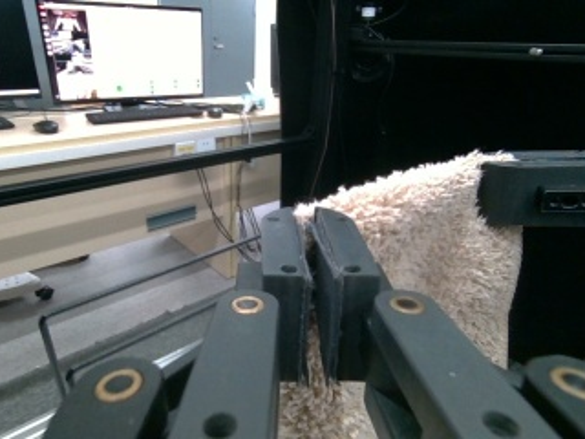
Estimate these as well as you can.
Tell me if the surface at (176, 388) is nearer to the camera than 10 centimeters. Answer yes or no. yes
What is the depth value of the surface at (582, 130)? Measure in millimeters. 1016 millimeters
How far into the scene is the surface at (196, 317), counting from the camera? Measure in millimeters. 1578 millimeters
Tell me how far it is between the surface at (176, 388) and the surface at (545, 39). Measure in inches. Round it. 48 inches
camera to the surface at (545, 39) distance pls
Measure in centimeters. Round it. 101 centimeters
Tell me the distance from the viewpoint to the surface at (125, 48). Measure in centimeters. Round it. 150 centimeters
